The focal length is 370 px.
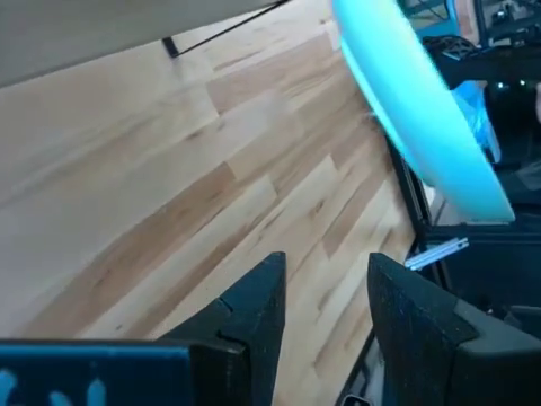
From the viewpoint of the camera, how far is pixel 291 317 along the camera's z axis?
48.1cm

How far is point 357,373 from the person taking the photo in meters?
0.594

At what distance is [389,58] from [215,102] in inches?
10.29

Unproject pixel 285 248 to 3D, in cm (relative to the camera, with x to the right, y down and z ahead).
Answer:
(2.1, 6.0, 48.2)

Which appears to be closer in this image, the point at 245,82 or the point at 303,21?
the point at 245,82

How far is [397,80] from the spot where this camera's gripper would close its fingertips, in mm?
121

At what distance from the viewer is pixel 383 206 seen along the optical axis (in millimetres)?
702

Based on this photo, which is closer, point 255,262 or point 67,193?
point 67,193

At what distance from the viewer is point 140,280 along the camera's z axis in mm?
334

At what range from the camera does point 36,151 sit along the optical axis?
0.281 metres

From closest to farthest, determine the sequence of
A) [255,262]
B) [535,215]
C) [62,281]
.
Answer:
1. [535,215]
2. [62,281]
3. [255,262]

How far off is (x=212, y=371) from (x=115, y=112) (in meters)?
0.331

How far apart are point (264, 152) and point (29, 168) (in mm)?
252

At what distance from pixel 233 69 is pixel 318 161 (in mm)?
188

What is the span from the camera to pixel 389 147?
73.5 cm

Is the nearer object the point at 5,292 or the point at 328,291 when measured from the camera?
the point at 5,292

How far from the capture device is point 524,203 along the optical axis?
9.51 inches

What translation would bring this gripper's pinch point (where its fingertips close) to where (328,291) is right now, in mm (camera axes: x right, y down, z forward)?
(70, 114, 438)

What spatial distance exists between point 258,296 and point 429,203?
0.858 meters

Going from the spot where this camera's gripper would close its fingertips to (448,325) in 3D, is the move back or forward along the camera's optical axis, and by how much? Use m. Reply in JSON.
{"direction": "back", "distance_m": 0.046}

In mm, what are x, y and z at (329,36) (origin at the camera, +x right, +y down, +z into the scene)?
(98, -272, 592)

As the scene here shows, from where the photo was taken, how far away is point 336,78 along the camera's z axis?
60.0 centimetres

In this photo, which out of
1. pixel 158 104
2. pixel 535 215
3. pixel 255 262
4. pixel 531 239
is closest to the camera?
pixel 535 215

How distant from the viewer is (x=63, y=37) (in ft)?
0.527

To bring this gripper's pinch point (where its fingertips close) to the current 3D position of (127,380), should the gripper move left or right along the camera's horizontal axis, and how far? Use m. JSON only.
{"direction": "left", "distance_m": 0.032}

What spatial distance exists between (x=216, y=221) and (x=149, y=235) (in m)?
0.079

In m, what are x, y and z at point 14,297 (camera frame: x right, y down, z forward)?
(-0.178, 0.066, 0.266)
